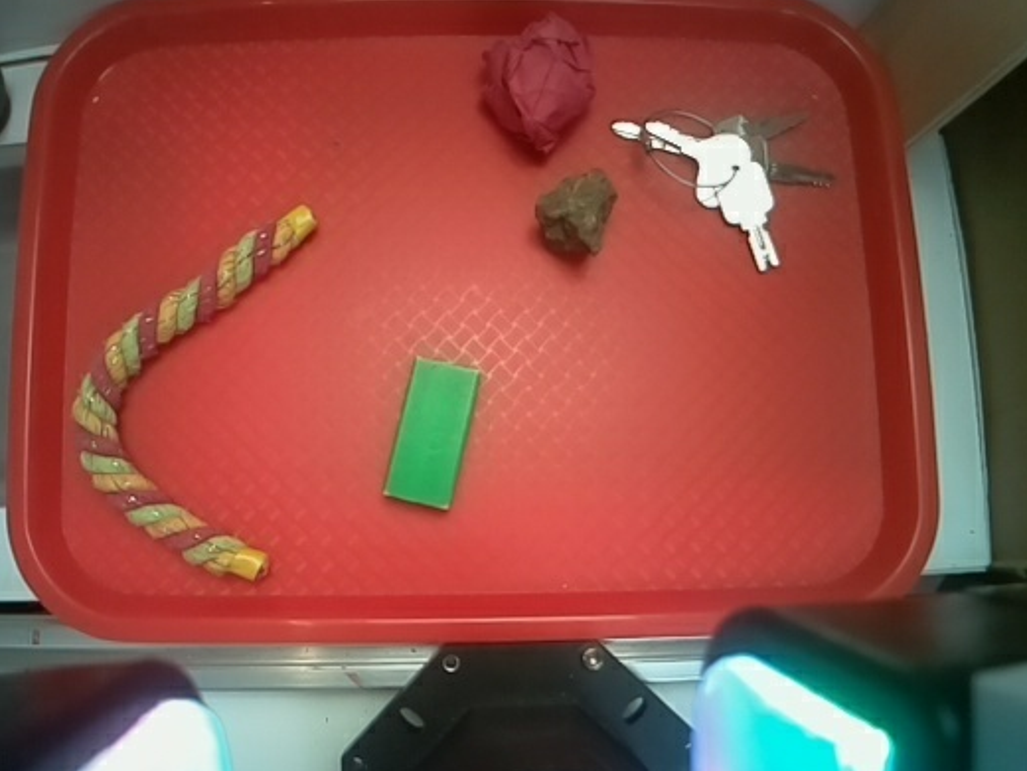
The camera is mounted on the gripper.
Q1. If you read the photo like a line of Hebrew text, does the whole tray seen at (x=899, y=386) come before or after the middle?
A1. before

Q2. To bring the whole tray seen at (x=899, y=386) to the middle of the view, should the image content be dragged left or right?
A2. left

